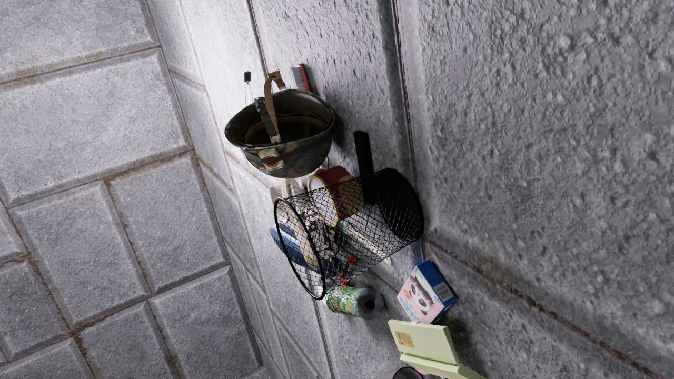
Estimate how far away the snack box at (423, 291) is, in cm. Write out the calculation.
Edge pixels: (414, 267), (446, 312)
Real size ~ 10.3 cm
Apparent size = sqrt((446 - 414)**2 + (312 - 267)**2) = 55 px
Focal length ~ 480 px
Distance from the camera = focal length * real size / apparent size = 480 * 10.3 / 55 = 89.9 cm
